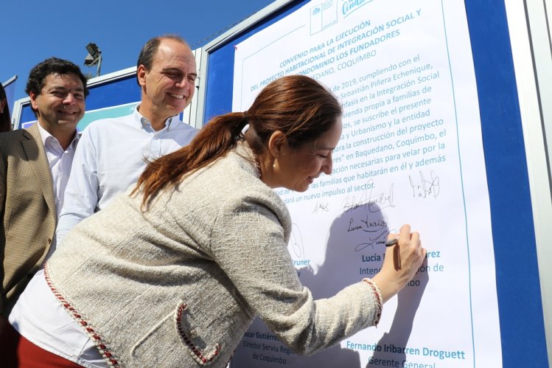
the shirt collar at pixel x=147, y=123 z-depth - 2.64 metres.
the man in white shirt at pixel x=133, y=133 camera depth - 2.62 metres.
the spot at x=397, y=97 camera depth - 2.06 metres.
the man in white shirt at pixel x=133, y=133 / the shirt collar at pixel x=147, y=123 distance - 0.06 metres.
nearer to lens (the spot at x=358, y=32 / the spot at x=533, y=6) - The spot at x=533, y=6.
camera range to the spot at x=365, y=170 - 2.12 metres.
direct distance the spot at x=365, y=170–the spot at x=358, y=32 - 0.42 metres.
